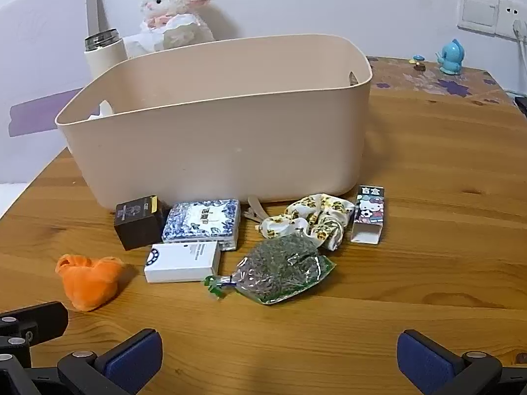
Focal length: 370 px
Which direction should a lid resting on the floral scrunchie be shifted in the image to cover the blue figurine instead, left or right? right
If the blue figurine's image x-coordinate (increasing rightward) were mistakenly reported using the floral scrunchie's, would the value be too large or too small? too small
